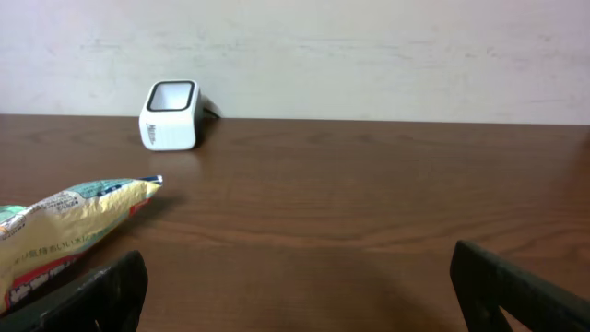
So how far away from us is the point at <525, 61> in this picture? about 20.6 inches
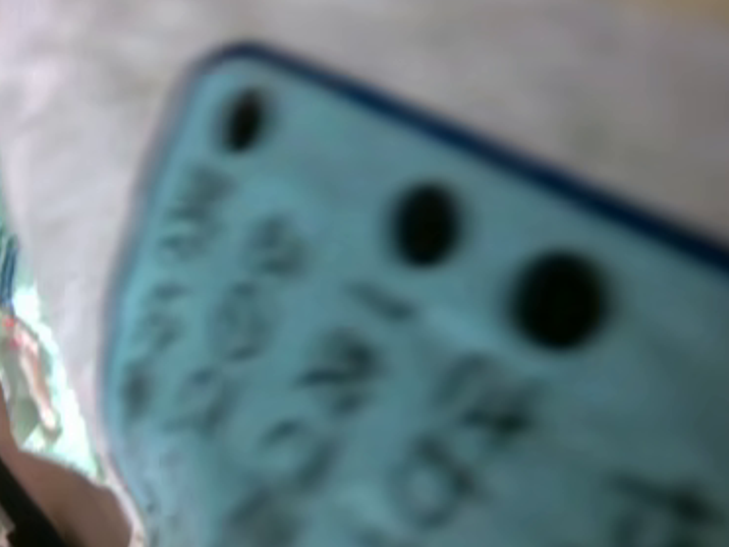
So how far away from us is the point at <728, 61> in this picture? about 2.5 inches
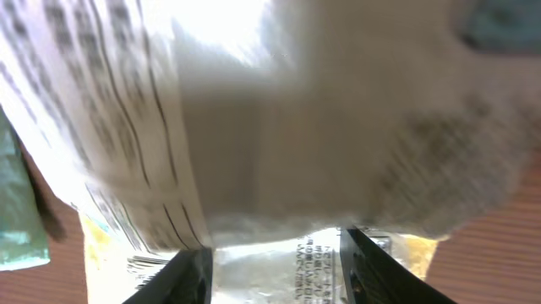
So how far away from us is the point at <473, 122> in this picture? about 3.4 inches
